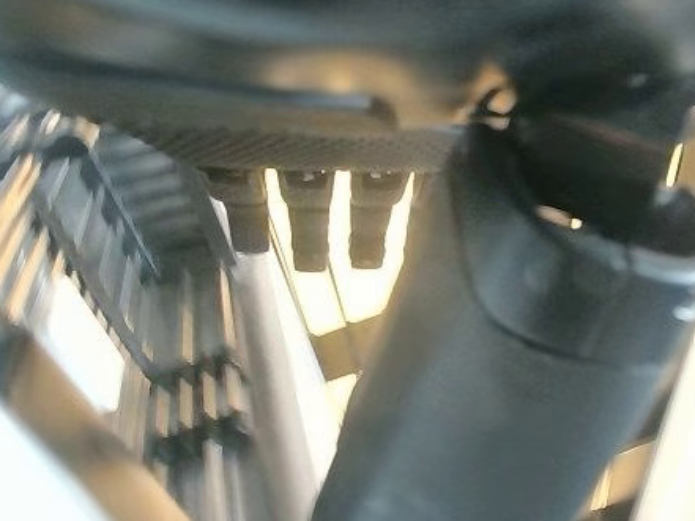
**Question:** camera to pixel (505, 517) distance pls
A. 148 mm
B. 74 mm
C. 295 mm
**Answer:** B

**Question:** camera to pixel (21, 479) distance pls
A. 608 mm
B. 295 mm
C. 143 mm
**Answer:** C

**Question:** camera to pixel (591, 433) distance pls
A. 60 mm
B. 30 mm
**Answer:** A

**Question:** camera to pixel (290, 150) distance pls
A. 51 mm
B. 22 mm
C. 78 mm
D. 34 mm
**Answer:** C

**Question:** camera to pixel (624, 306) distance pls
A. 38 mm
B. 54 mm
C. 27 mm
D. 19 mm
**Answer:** B

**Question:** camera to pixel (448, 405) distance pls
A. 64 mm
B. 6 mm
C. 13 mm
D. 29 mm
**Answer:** A

